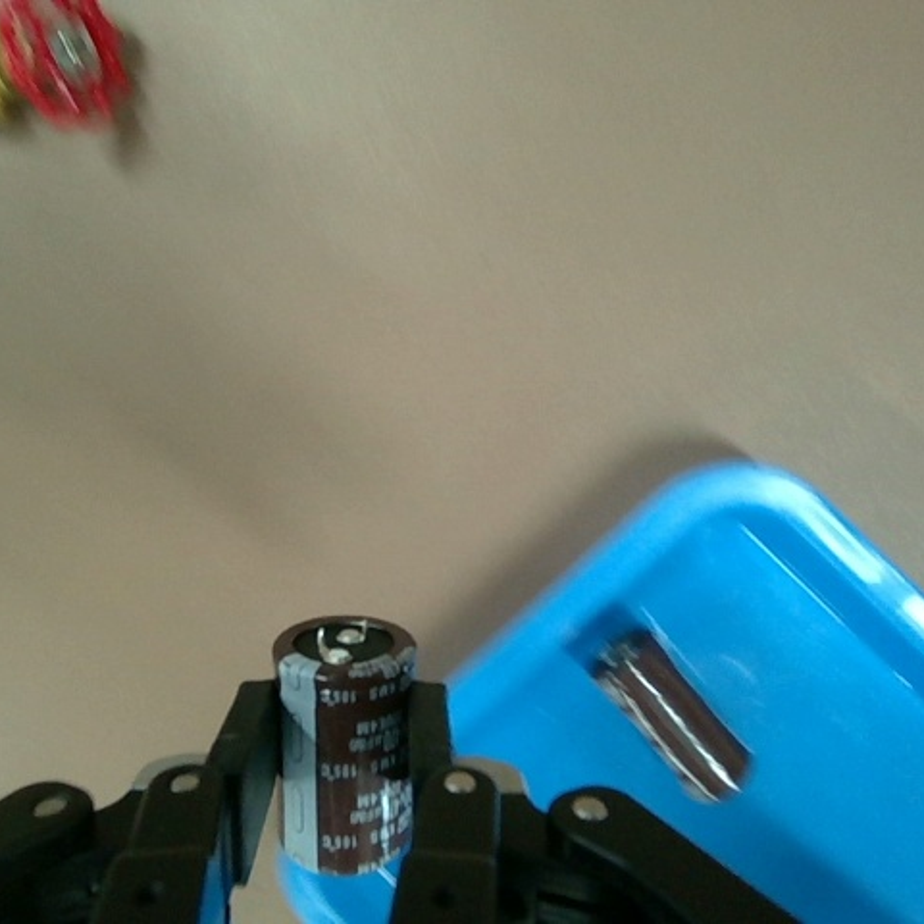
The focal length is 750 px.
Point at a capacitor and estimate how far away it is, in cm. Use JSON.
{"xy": [345, 742], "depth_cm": 14.4}
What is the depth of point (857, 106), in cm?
25.0
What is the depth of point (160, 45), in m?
0.290
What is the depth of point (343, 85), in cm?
28.0
